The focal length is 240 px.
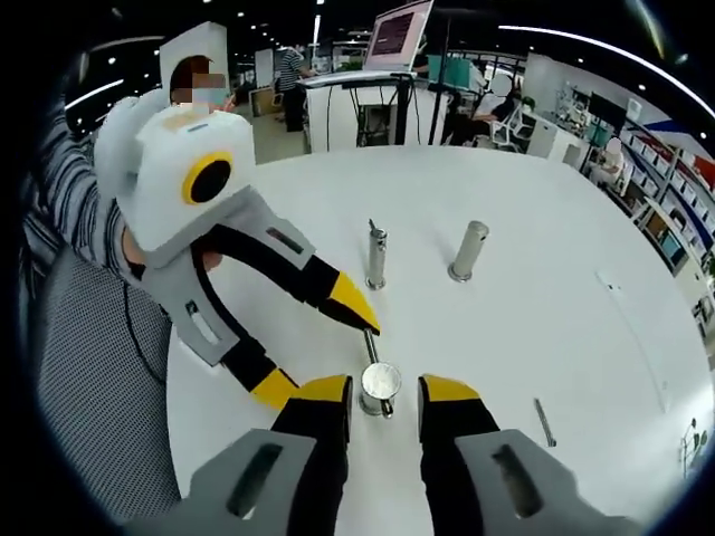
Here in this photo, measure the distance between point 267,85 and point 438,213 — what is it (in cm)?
481.1

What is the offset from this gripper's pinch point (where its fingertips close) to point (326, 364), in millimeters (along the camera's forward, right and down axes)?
(47, -39, 9)

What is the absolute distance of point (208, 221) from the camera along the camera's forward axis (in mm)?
102

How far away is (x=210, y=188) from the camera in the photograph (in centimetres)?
8.0

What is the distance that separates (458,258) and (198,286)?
0.702ft

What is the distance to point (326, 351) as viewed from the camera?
7.09 inches

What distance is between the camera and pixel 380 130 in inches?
82.57

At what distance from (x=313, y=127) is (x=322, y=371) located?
1.945 m

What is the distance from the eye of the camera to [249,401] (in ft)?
0.481

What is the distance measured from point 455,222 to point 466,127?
6.918ft

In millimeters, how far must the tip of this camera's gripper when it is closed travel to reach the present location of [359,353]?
57

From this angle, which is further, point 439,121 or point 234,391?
point 439,121

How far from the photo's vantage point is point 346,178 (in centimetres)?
36.2

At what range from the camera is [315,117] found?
5.050ft

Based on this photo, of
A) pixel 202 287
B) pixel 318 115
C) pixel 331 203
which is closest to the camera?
pixel 202 287

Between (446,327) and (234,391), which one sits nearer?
(234,391)

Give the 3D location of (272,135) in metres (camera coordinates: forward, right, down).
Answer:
(2.790, -1.440, -1.996)

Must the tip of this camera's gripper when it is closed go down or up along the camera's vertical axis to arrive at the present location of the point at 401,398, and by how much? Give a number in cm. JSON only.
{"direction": "down", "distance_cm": 3.1}

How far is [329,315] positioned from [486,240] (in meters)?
0.225

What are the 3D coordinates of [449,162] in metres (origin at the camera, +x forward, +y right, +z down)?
(0.432, 0.161, -0.229)

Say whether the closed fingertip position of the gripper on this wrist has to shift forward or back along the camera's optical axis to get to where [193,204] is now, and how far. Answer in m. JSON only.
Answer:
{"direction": "back", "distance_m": 0.046}

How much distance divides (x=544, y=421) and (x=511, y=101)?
260.1cm

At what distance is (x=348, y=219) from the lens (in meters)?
0.289

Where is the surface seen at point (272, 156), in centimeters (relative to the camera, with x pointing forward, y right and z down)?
(222.3, -109.7, -128.7)

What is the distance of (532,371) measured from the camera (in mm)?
165

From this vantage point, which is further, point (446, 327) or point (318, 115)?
point (318, 115)

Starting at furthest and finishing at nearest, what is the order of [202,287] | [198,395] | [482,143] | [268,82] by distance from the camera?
[268,82] → [482,143] → [198,395] → [202,287]
